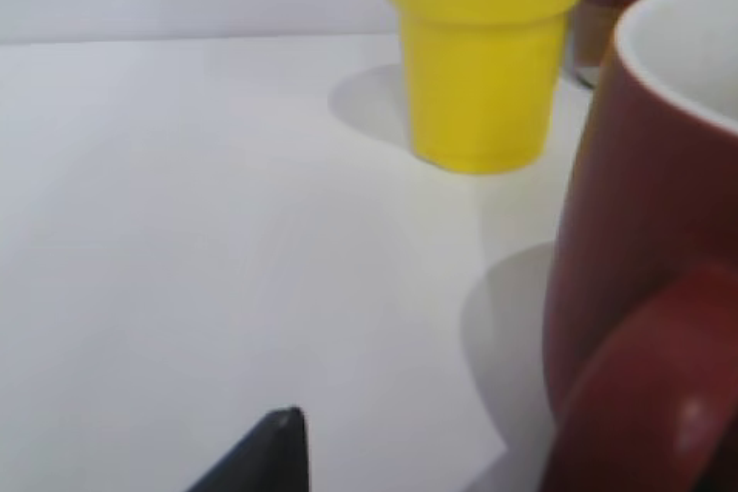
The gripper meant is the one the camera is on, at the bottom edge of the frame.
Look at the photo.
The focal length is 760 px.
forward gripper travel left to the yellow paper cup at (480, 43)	12.6 cm
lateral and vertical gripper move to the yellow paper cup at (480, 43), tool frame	1.2 cm right and 5.6 cm up
